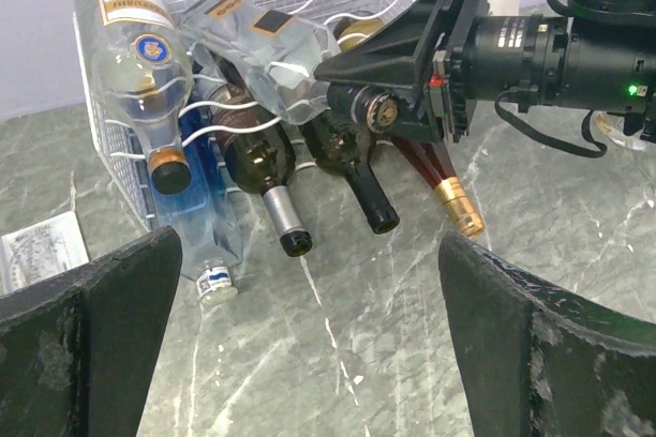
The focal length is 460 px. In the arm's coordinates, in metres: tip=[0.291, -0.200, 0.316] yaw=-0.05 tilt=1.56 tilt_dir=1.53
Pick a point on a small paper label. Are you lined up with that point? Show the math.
Small paper label: pixel (131, 2)
Where the gripper would land if lowered vertically: (308, 430)
Offset right in the picture ≈ -0.172 m
Offset up in the picture ≈ 0.305 m
Picture right, in the arm's axes = (cos(yaw), sin(yaw)) = (cos(-0.05), sin(-0.05)) = (0.999, -0.050)
Picture up, in the arm's axes = (-sin(yaw), cos(yaw)) = (0.050, 0.999)
Move = offset right × picture right + offset up × picture up = -0.172 × (0.999, -0.050) + 0.305 × (0.050, 0.999) = (-0.157, 0.313) m
Target = tip + move = (0.291, -0.200) + (-0.157, 0.313) = (0.134, 0.113) m
Distance to move = √((-0.157)² + 0.313²) = 0.350 m
Lined up (within 0.02 m)? 0.350 ≥ 0.02, so no
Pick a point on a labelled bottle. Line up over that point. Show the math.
Labelled bottle: pixel (134, 54)
Where the gripper would land if lowered vertically: (308, 430)
Offset right in the picture ≈ -0.153 m
Offset up in the picture ≈ 0.239 m
Picture right, in the arm's axes = (cos(yaw), sin(yaw)) = (cos(-0.05), sin(-0.05)) = (0.999, -0.050)
Picture up, in the arm's axes = (-sin(yaw), cos(yaw)) = (0.050, 0.999)
Move = offset right × picture right + offset up × picture up = -0.153 × (0.999, -0.050) + 0.239 × (0.050, 0.999) = (-0.141, 0.246) m
Target = tip + move = (0.291, -0.200) + (-0.141, 0.246) = (0.150, 0.046) m
Distance to move = √((-0.141)² + 0.246²) = 0.284 m
Already lined up (within 0.02 m)? 0.284 ≥ 0.02, so no
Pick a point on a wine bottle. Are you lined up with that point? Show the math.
Wine bottle: pixel (340, 141)
Where the gripper would land if lowered vertically: (308, 430)
Offset right in the picture ≈ 0.023 m
Offset up in the picture ≈ 0.264 m
Picture right, in the arm's axes = (cos(yaw), sin(yaw)) = (cos(-0.05), sin(-0.05)) = (0.999, -0.050)
Picture up, in the arm's axes = (-sin(yaw), cos(yaw)) = (0.050, 0.999)
Move = offset right × picture right + offset up × picture up = 0.023 × (0.999, -0.050) + 0.264 × (0.050, 0.999) = (0.036, 0.263) m
Target = tip + move = (0.291, -0.200) + (0.036, 0.263) = (0.327, 0.063) m
Distance to move = √(0.036² + 0.263²) = 0.265 m
Lined up (within 0.02 m)? 0.265 ≥ 0.02, so no
